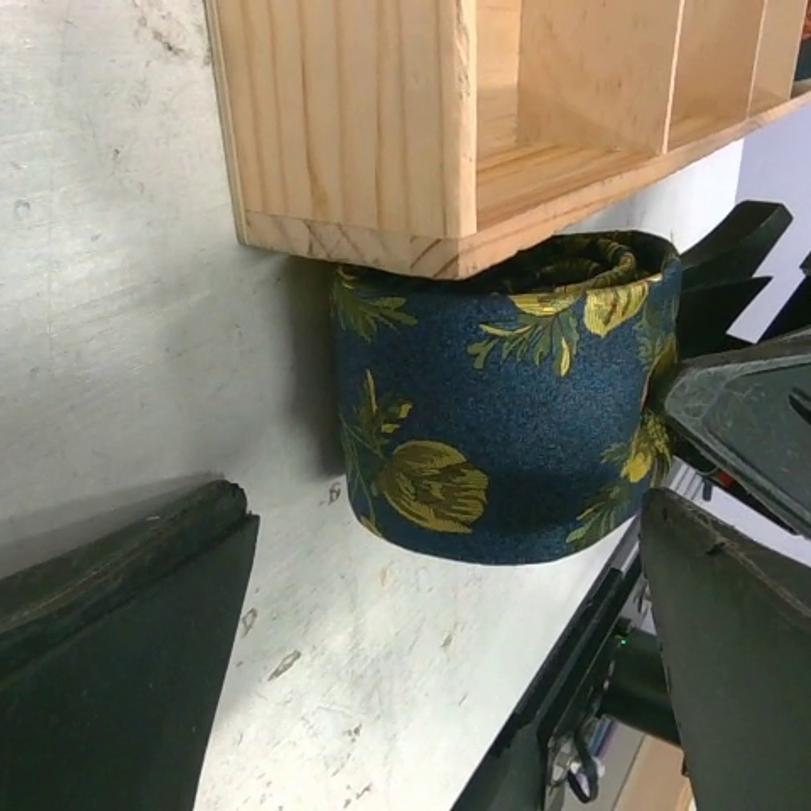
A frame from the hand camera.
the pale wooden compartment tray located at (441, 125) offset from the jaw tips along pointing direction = 2.0cm
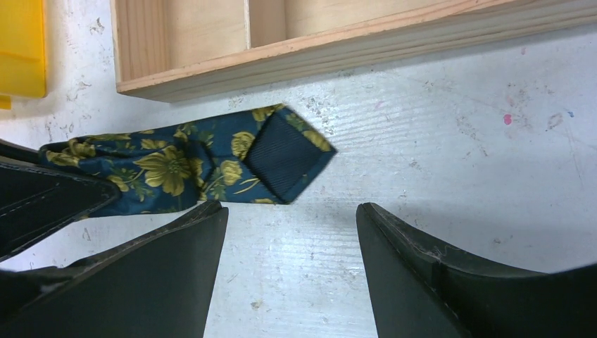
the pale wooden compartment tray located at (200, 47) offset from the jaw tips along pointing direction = 14.3cm
